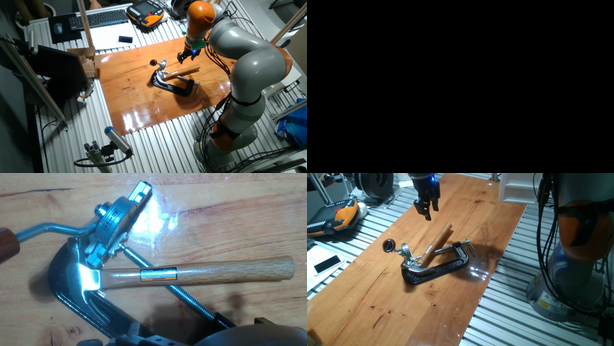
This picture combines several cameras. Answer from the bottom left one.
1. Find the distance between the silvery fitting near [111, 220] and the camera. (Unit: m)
0.333 m.
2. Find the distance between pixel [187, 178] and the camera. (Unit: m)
0.423 m.
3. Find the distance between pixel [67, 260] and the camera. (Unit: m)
0.405 m.
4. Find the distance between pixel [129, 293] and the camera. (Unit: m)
0.425 m.
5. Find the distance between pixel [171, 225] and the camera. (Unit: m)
0.424 m.
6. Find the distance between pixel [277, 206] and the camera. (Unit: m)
0.425 m.
